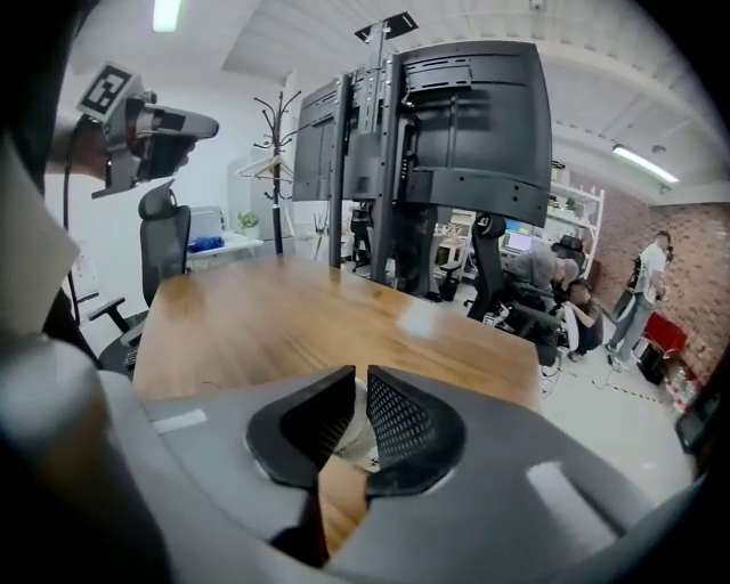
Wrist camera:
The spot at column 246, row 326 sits 29 cm from the camera.
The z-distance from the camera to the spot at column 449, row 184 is 41 cm.
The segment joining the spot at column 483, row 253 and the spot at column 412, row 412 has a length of 98 cm.
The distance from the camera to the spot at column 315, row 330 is 31 cm.
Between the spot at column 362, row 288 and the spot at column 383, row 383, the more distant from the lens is the spot at column 362, row 288.
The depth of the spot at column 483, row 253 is 80 cm.
